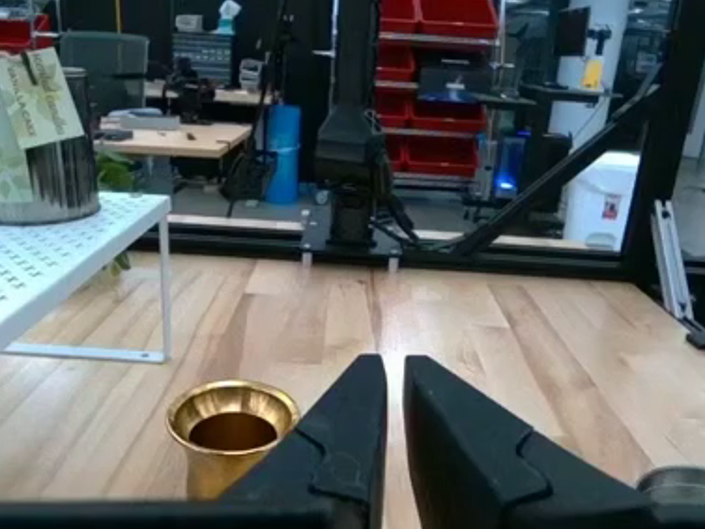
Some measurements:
### Work out how far the spot at pixel (180, 57) is from the camera's viewpoint. Report lengths in inches.
Somewhere near 180.4 inches.

### Is the spot at pixel (526, 387) set back farther from the camera than the spot at pixel (333, 86)? Answer yes or no.
No.

### Give the 3D distance separating the spot at pixel (472, 311) and the spot at pixel (586, 449). Report lengths in inches.
Around 9.5 inches, point to point.

### Let me know the depth of the spot at pixel (472, 311). Report lengths in inches.
Looks like 25.3 inches.

